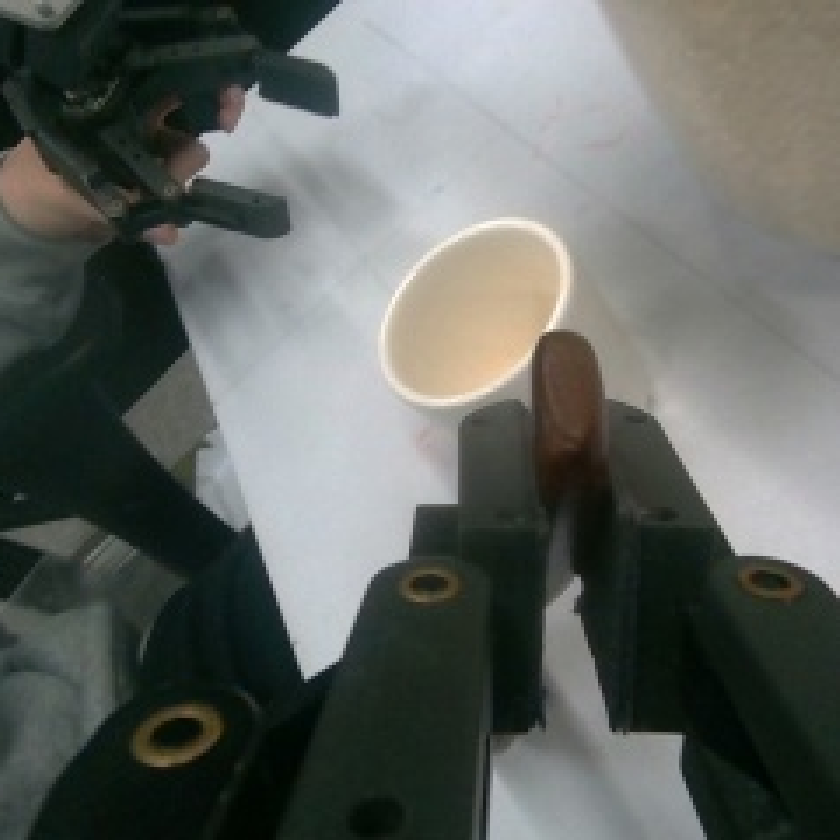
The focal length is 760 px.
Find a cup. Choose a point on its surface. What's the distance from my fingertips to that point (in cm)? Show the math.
Where the fingertips would meet: pixel (545, 463), depth ≈ 11.2 cm
Cup: pixel (495, 288), depth ≈ 24.1 cm
Ahead = object depth - fingertip depth = 24.1 - 11.2 = 12.9 cm
Right of the fingertips ≈ -0.6 cm
Down from the fingertips ≈ -4.8 cm
Total distance = sqrt(ahead^2 + right^2 + down^2) = sqrt(12.9^2 + (-0.6)^2 + (-4.8)^2) = 13.8 cm
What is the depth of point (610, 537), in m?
0.083
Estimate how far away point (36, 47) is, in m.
0.308
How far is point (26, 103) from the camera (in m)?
0.323
